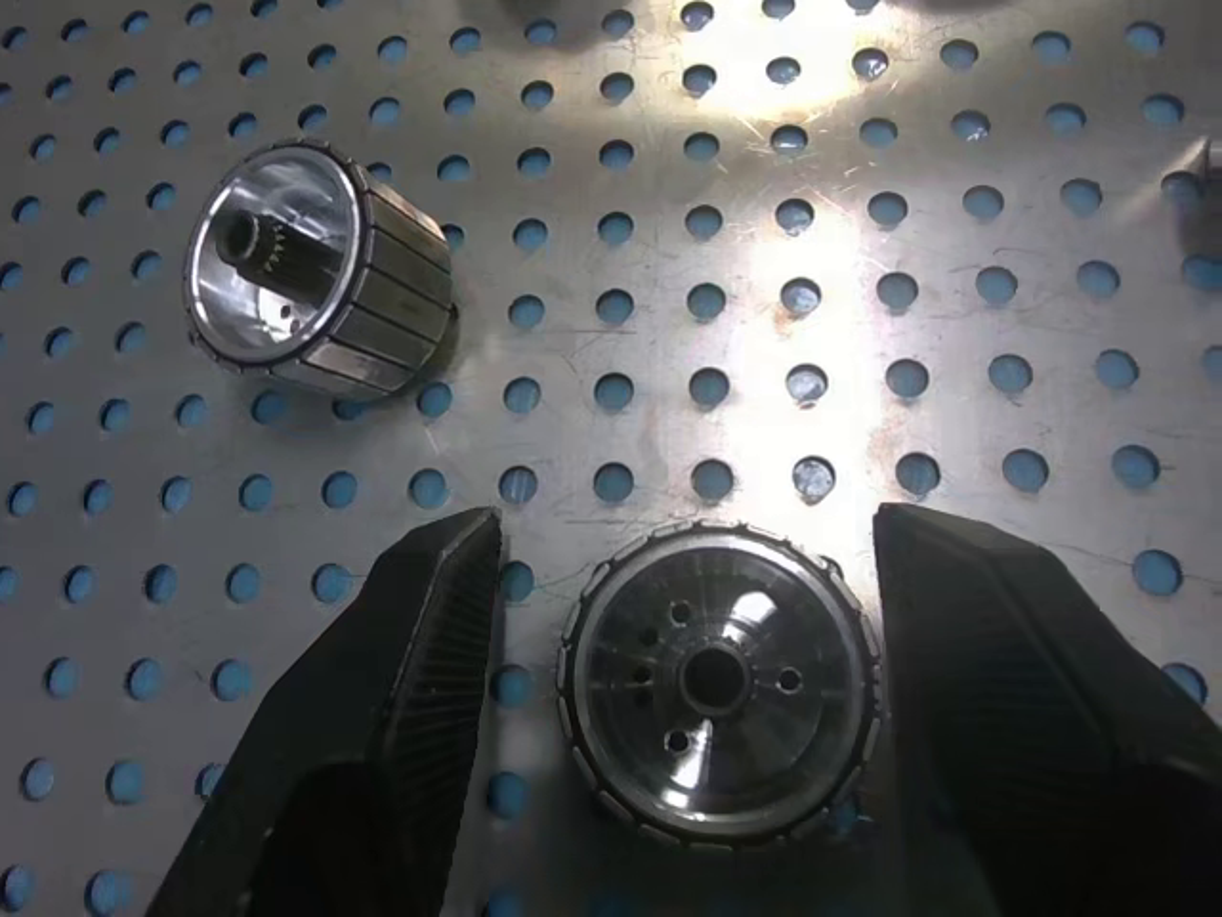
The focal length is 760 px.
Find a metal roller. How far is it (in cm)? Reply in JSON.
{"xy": [319, 287], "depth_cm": 11.2}
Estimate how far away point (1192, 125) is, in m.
0.12
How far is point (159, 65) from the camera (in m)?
0.16
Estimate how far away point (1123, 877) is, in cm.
6.0
